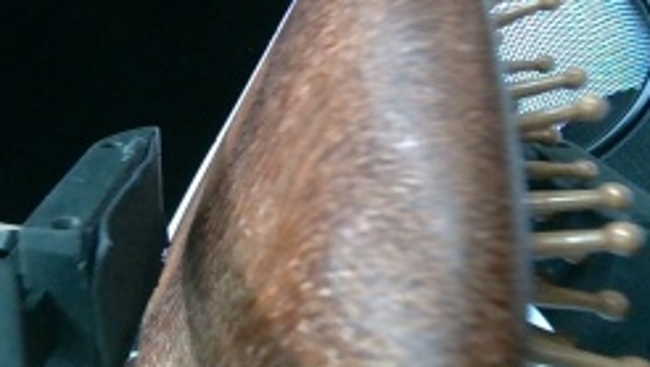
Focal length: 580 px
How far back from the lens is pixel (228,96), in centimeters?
It's 137.6 centimeters away.
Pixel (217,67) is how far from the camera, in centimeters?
132.9 centimeters.
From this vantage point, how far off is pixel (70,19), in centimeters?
The depth is 107.3 centimeters.
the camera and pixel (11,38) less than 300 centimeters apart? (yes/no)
Yes
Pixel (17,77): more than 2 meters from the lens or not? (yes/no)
No
